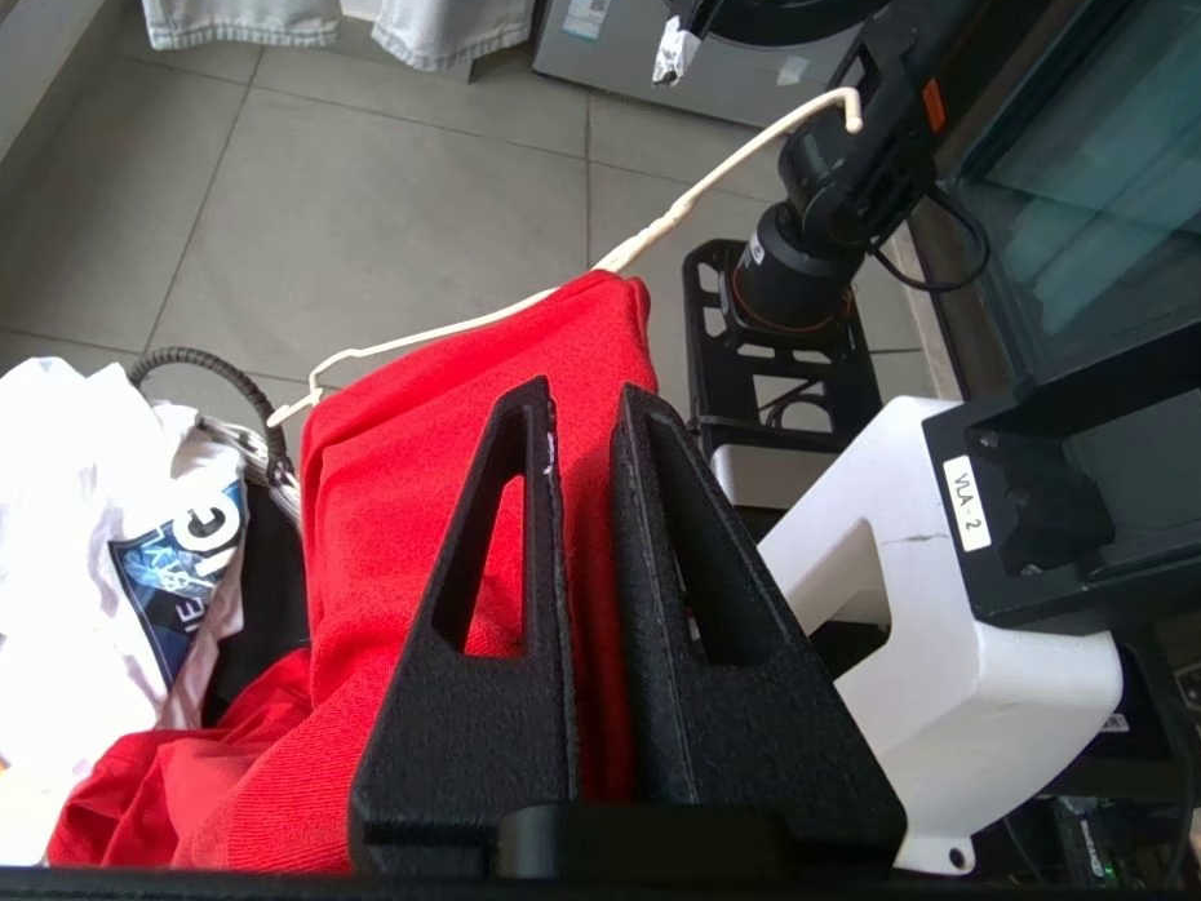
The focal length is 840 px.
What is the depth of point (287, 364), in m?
1.14
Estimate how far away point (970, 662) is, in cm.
30.3
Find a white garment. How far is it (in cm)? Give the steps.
Pixel: (78, 567)
Endpoints: (62, 801), (83, 377)
Size in pixels = √((83 - 62)² + (801 - 377)²) = 425 px
Physical size ≈ 30.2 cm
Distance from the camera = focal length × physical size / size in pixels = 840 × 30.2 / 425 = 59.7 cm
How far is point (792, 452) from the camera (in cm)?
62.2
